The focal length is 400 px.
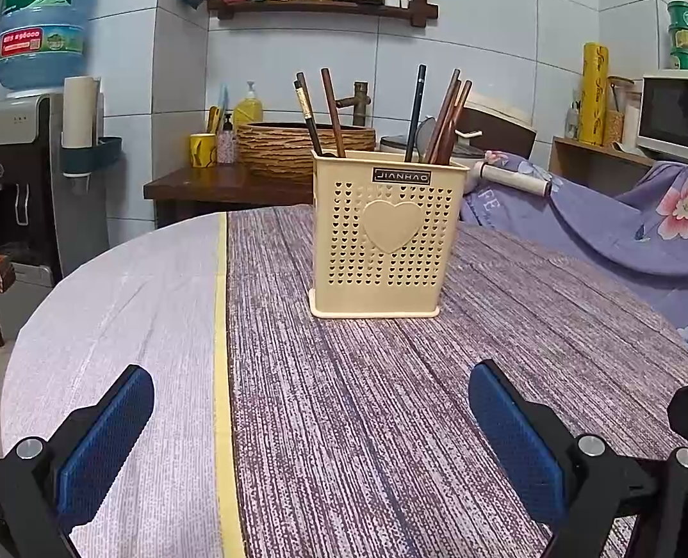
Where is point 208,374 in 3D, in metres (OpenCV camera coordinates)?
(-0.103, 0.075, 0.285)

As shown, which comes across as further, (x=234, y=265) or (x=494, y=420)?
(x=234, y=265)

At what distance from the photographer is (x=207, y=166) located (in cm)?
114.5

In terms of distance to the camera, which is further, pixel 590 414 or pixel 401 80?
pixel 401 80

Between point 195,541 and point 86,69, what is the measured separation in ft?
3.78

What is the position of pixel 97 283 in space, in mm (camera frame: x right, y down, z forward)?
(-283, 9, 391)

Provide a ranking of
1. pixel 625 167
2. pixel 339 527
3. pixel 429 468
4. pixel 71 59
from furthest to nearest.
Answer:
pixel 625 167 → pixel 71 59 → pixel 429 468 → pixel 339 527

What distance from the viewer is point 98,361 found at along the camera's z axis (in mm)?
272

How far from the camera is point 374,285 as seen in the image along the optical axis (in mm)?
376

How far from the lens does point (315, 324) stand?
36.9 cm

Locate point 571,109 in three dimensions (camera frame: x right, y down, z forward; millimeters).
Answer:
(857, -606, 1180)

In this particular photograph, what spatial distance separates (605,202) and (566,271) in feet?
1.45

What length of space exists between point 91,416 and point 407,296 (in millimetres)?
336

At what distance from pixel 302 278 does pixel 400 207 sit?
0.16 meters

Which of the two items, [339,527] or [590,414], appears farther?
[590,414]

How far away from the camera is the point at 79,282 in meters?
0.39

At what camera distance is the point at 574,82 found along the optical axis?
116.6 centimetres

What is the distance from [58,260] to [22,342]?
0.65m

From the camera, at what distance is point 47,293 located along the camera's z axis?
76.2 cm

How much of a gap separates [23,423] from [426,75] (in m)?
1.37

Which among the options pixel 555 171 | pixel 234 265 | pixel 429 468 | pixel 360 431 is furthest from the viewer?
pixel 555 171

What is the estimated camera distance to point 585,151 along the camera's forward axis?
120.0cm

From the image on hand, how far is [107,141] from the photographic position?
80.4cm
